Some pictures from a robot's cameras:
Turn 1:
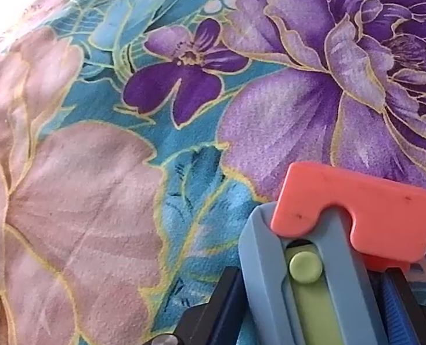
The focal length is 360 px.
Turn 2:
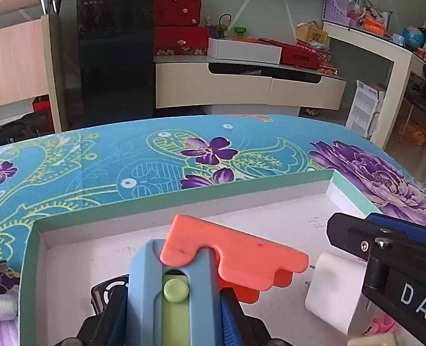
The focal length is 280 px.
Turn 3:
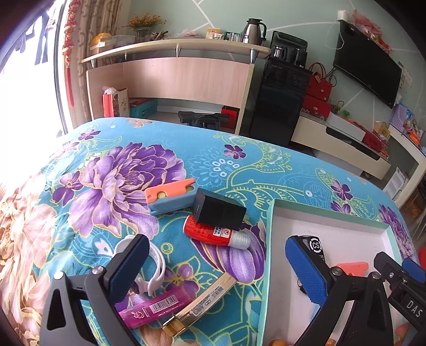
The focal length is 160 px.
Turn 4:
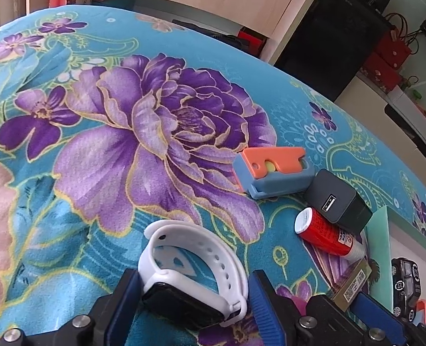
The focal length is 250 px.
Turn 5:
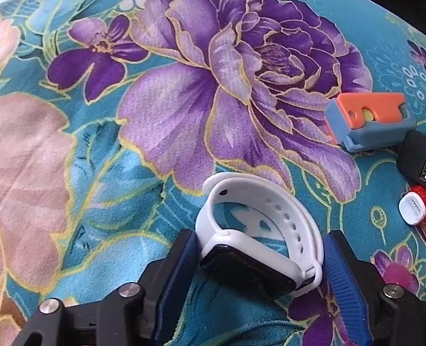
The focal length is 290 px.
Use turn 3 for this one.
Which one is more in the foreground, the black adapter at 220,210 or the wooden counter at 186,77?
The black adapter
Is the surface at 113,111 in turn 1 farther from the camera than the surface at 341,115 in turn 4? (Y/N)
N
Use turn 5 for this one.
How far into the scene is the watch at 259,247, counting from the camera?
10 cm
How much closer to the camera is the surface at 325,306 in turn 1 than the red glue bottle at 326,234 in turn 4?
7 cm
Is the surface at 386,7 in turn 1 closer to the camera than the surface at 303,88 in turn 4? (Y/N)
Y
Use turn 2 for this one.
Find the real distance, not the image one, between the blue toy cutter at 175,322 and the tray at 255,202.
17 cm
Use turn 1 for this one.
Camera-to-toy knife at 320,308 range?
9 cm
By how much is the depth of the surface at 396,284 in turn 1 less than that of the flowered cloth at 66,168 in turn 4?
5 cm
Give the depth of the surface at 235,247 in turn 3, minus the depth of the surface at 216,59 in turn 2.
-118 cm
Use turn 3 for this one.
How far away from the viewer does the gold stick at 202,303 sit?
11 cm
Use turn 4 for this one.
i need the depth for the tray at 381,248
18 cm
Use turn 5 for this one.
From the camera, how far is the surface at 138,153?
14 cm
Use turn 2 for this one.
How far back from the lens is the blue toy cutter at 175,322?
9 cm
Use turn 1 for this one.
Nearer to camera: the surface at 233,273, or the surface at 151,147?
The surface at 233,273
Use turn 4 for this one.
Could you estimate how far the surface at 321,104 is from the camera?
32 cm
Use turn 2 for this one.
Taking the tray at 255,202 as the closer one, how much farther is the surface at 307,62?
138 cm
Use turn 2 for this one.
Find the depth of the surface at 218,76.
134 cm
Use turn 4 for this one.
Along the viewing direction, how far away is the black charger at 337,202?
16 cm
